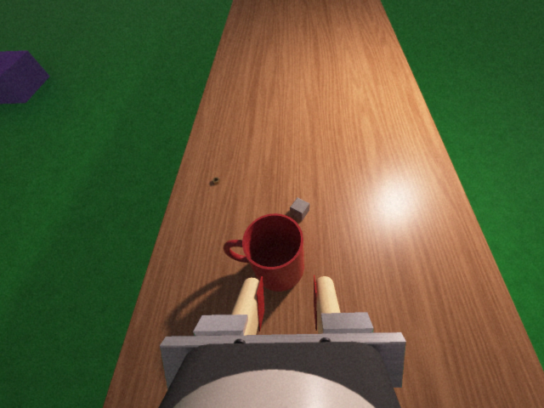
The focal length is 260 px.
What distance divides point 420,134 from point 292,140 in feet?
0.921

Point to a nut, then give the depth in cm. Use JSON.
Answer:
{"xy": [216, 182], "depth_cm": 52.2}

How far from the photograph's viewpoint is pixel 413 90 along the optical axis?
62.5 cm

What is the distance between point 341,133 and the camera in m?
0.569

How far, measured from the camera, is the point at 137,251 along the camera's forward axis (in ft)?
5.001

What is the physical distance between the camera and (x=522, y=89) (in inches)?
75.42

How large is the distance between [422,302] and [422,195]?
19.5 centimetres

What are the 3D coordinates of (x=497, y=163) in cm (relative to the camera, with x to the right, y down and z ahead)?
(147.9, -26.4, 155.5)

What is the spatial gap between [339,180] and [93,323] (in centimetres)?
142.2

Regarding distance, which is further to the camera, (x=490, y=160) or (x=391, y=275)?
(x=490, y=160)

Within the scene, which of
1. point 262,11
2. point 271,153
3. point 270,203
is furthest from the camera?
point 262,11

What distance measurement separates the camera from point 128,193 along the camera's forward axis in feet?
5.792

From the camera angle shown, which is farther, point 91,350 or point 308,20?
point 91,350

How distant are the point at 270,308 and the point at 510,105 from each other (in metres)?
2.517

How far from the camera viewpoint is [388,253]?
406mm

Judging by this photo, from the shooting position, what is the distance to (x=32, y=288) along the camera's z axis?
1478 mm

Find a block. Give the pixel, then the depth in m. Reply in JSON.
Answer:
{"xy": [299, 208], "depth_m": 0.444}

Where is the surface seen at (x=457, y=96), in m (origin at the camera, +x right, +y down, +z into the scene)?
(1.501, -0.867, 1.950)

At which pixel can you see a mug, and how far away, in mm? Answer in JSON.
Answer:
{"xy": [272, 250], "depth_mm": 431}

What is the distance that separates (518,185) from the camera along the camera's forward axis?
1449 millimetres
